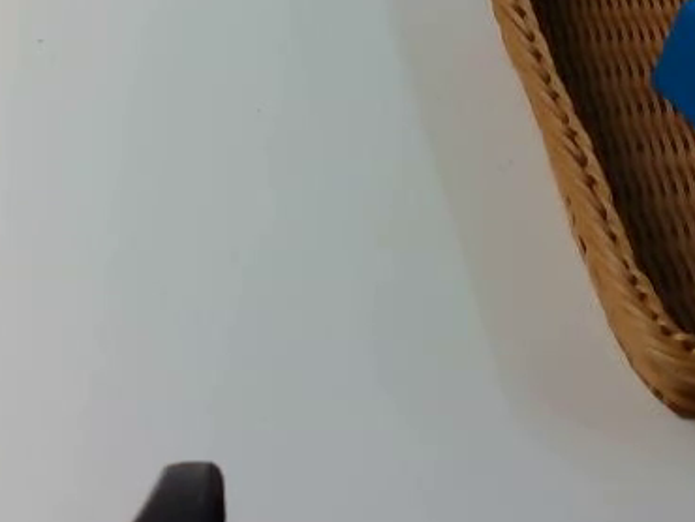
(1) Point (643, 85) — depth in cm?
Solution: In this image, the depth of point (643, 85) is roughly 55.6 cm.
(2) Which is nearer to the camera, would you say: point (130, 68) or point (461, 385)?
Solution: Between point (130, 68) and point (461, 385), the one closer to the camera is point (461, 385).
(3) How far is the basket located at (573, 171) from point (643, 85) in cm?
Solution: Going straight from the basket located at (573, 171) to point (643, 85) covers 12.6 cm.
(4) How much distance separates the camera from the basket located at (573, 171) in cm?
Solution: Along the camera's viewing axis, the basket located at (573, 171) is 45.2 cm out.
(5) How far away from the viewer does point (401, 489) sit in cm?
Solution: The depth of point (401, 489) is 43.1 cm.
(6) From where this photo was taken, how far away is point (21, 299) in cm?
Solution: Point (21, 299) appears at a camera distance of 46.6 cm.
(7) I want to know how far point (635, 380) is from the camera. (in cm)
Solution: In camera coordinates, point (635, 380) has a depth of 46.8 cm.
